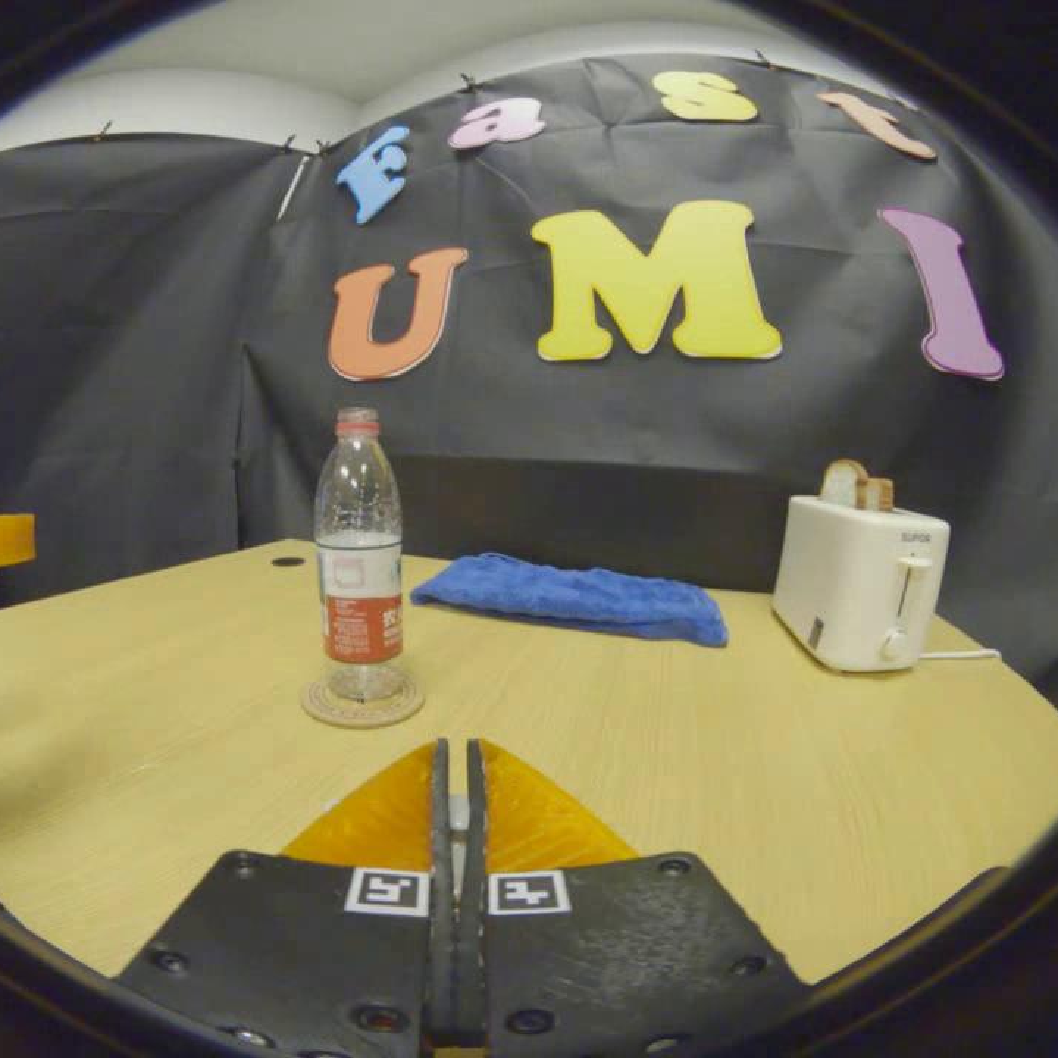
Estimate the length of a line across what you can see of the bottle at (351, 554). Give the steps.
Actual size ≈ 5.3 cm
Endpoints: (318, 555), (400, 553)
Size in the image = √((400 - 318)² + (555 - 553)²) = 82 px
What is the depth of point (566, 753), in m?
0.262
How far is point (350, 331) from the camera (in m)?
0.847
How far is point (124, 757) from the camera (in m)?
0.208
